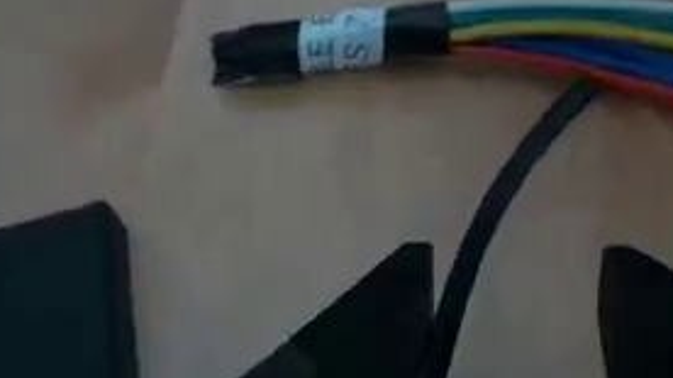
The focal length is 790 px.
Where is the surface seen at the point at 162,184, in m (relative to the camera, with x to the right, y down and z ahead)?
(-0.031, -0.001, 0.147)

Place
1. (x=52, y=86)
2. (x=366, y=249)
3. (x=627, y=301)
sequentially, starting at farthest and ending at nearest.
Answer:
(x=52, y=86) → (x=366, y=249) → (x=627, y=301)

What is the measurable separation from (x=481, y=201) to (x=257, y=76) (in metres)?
0.052

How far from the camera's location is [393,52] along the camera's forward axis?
6.00 inches

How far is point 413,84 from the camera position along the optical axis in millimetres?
153

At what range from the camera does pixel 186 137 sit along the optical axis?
6.02 inches

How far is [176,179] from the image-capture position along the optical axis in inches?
5.80

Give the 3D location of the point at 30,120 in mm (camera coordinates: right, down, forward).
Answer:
(-59, -14, 161)

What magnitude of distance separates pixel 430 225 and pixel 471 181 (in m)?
0.012

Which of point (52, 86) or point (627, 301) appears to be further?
point (52, 86)

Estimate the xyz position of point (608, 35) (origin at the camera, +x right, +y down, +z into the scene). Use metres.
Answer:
(0.052, -0.029, 0.145)

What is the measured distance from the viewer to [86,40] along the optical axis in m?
0.174

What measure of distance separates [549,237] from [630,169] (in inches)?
0.81

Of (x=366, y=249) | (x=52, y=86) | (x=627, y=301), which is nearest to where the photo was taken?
(x=627, y=301)

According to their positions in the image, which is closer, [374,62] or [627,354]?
[627,354]

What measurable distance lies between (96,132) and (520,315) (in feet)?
0.287

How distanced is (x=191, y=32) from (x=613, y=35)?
3.44 inches

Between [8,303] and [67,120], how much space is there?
0.044 meters

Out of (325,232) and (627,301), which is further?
(325,232)

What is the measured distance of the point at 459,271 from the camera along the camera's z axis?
0.416 ft

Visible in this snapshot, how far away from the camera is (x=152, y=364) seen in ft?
0.413

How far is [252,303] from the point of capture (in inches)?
5.09

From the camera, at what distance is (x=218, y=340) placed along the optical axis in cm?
12.6
